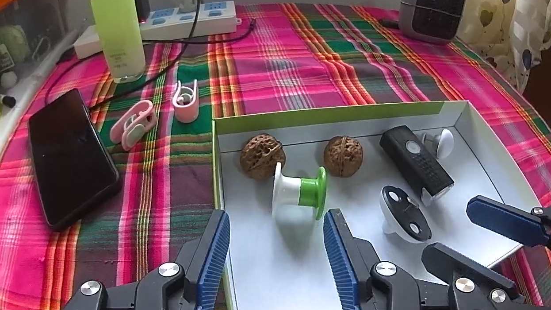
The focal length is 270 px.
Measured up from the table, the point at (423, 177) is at 23 mm.
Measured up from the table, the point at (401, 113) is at 26 mm.
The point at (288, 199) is 22 mm above the table.
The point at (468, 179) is 0 mm above the table.
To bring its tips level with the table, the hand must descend 40 mm.
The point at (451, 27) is 40 mm above the table.
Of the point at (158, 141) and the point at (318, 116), the point at (318, 116) is higher.
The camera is 161 mm above the table.
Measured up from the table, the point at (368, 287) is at 81 mm.
